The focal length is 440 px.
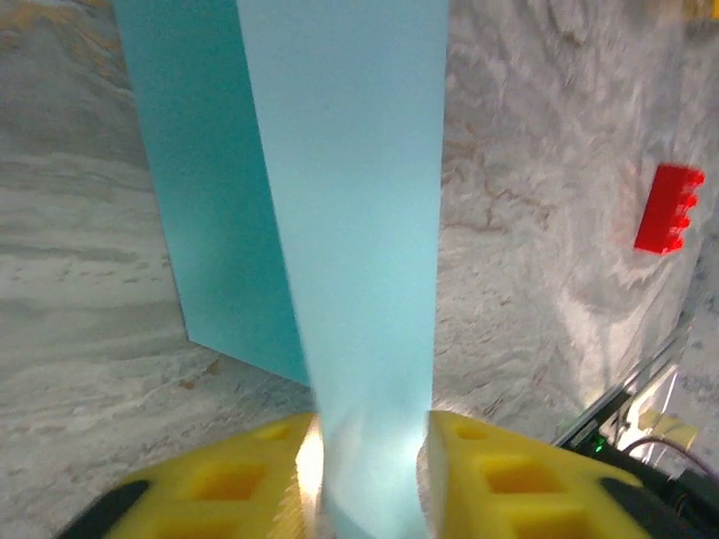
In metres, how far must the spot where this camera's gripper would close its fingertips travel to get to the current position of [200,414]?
0.059

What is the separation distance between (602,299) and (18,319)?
0.335 metres

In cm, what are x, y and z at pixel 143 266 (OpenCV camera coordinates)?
(-5.3, -0.1, 10.4)

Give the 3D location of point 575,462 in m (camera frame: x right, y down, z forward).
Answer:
(0.033, 0.030, 0.068)

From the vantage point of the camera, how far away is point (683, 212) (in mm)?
317

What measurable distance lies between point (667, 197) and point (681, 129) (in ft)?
0.184

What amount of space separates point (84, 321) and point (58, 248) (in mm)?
18

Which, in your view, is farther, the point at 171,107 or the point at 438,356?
the point at 438,356

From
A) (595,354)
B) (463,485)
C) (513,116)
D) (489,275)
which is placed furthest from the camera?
(595,354)

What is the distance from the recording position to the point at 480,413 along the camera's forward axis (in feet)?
0.798

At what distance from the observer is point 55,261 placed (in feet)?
0.301

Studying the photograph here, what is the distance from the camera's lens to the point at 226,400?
13.1 centimetres

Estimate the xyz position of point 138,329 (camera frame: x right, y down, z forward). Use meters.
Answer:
(-0.056, 0.015, 0.108)

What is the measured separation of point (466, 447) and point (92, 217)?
88 mm

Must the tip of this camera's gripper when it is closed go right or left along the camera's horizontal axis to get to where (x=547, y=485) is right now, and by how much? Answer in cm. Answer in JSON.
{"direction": "right", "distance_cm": 2.7}

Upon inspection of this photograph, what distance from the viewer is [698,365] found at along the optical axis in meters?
0.580

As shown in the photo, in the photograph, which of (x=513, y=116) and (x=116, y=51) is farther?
(x=513, y=116)

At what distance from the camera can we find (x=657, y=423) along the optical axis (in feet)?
1.627

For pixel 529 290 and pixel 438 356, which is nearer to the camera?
pixel 438 356

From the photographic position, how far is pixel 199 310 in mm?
108

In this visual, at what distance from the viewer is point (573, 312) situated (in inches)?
11.41

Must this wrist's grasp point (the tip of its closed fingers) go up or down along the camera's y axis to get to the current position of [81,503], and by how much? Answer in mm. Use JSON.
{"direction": "down", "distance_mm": 24}

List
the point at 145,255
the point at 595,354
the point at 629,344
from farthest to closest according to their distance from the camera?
the point at 629,344 → the point at 595,354 → the point at 145,255

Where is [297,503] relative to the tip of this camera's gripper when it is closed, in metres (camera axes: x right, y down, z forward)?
(-0.012, 0.002, -0.023)

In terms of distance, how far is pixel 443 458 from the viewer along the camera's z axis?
0.244 feet

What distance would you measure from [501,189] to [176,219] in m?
0.140

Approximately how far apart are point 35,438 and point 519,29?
200 millimetres
